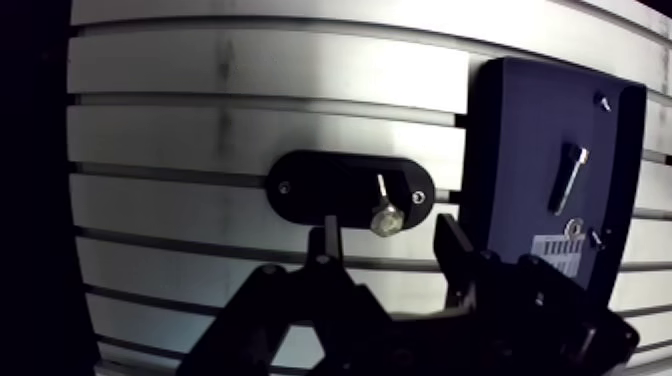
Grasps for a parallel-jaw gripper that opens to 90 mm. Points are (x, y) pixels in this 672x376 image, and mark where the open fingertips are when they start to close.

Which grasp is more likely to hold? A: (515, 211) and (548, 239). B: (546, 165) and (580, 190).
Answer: B

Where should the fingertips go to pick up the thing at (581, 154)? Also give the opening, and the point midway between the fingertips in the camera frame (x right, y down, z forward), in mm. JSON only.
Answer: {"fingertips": [[547, 158], [580, 188]], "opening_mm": 40, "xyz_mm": [167, -12, 225]}

